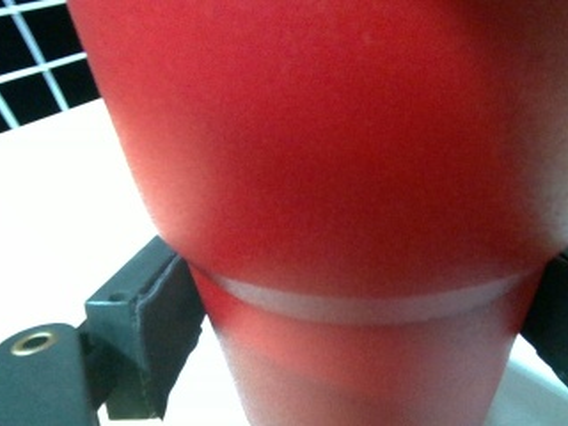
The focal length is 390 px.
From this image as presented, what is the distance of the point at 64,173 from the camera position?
290 millimetres

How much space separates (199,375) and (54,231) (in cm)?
14.4

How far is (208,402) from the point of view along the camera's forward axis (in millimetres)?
138

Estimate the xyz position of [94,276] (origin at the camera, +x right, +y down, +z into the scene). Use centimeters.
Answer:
(-9.4, 3.2, 20.2)

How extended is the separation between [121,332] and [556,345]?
0.082m

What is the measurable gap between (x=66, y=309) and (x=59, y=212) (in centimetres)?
8.8

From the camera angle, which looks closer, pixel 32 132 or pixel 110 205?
pixel 110 205

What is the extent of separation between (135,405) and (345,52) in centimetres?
7.0

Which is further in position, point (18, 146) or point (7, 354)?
point (18, 146)

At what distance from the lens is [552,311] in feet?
0.238

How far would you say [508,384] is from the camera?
0.126 meters

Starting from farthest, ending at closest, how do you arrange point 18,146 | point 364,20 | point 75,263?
1. point 18,146
2. point 75,263
3. point 364,20

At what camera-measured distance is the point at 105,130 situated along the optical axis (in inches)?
13.45

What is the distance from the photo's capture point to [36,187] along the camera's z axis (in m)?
0.278

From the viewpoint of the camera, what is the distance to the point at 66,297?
0.194 metres

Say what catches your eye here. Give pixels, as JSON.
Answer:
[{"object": "cup", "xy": [362, 167]}]

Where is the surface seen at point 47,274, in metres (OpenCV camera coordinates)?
(-0.121, 0.032, 0.209)

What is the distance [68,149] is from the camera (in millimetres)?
318
